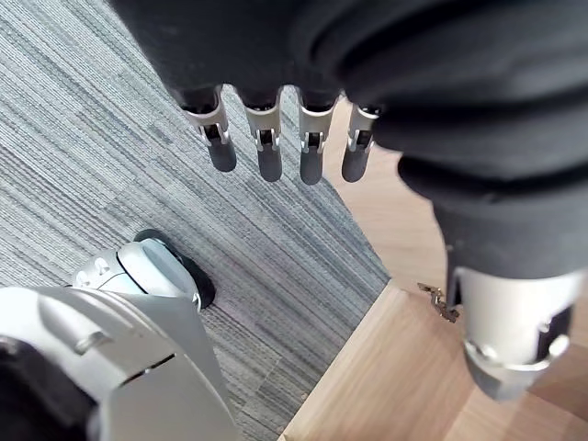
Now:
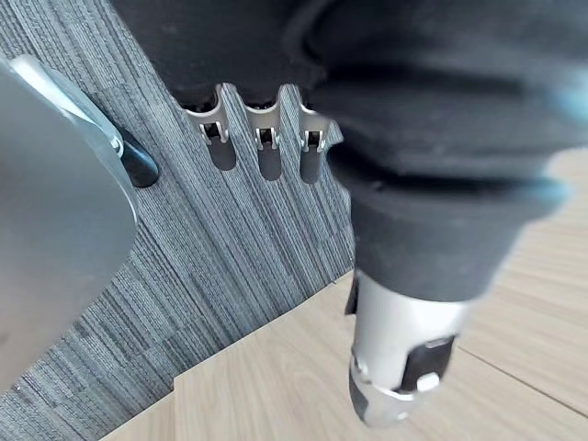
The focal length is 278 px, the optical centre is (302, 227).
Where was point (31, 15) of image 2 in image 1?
[32, 153]
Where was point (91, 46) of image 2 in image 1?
[93, 158]
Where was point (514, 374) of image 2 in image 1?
out of view
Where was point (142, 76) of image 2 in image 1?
[146, 164]
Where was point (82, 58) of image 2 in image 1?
[90, 172]
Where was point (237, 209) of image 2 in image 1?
[274, 247]
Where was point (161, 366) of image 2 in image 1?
[262, 415]
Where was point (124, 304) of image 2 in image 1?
hidden
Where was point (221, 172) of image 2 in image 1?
[247, 218]
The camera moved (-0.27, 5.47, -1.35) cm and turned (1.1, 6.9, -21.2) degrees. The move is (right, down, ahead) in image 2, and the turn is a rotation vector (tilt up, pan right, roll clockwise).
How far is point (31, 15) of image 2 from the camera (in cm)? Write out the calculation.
Match in image 1: (32, 153)
Lens distortion: too large to triangulate
Depth ≈ 43.1 cm
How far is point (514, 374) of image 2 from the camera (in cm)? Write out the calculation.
Match in image 1: out of view, so can't triangulate
Depth ≈ 35.8 cm
